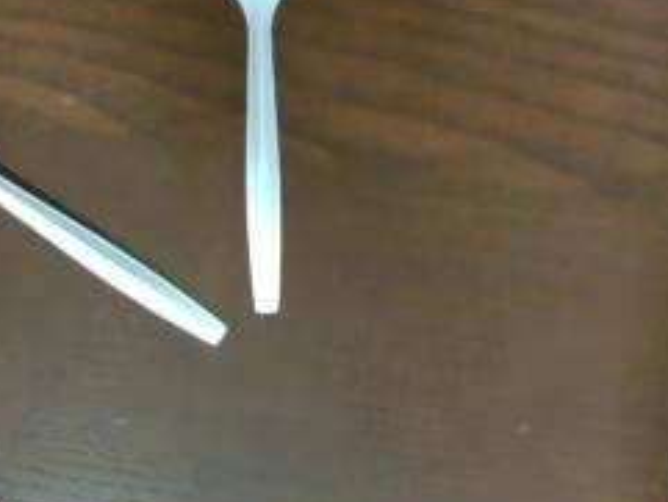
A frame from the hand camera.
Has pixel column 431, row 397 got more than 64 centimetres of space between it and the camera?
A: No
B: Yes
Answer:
A: No
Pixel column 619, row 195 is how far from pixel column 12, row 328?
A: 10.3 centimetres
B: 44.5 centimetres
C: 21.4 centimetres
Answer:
C: 21.4 centimetres
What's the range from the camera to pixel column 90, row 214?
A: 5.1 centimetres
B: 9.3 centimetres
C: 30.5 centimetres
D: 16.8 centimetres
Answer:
C: 30.5 centimetres
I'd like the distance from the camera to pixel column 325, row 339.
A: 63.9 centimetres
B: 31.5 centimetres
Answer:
B: 31.5 centimetres
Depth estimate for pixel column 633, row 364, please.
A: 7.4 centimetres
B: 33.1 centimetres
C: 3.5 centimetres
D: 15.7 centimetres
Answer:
B: 33.1 centimetres
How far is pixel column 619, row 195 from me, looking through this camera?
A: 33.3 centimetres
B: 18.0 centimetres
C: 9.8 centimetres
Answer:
A: 33.3 centimetres
